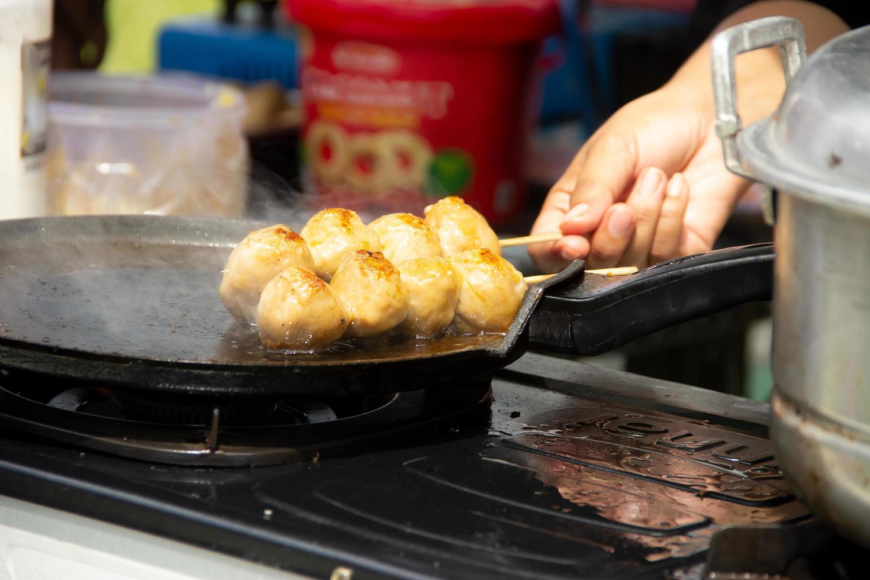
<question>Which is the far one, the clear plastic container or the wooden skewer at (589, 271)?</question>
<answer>clear plastic container</answer>
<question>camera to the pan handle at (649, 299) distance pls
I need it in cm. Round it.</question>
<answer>61</answer>
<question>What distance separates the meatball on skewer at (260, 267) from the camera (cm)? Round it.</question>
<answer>63</answer>
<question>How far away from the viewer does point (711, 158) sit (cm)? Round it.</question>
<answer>84</answer>
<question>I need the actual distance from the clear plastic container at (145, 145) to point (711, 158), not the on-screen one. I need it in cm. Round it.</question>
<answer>34</answer>
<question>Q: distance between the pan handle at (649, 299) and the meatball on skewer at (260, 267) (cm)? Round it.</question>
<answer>16</answer>
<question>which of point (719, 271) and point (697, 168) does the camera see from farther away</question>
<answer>point (697, 168)</answer>
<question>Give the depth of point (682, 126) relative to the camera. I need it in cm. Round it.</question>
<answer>83</answer>
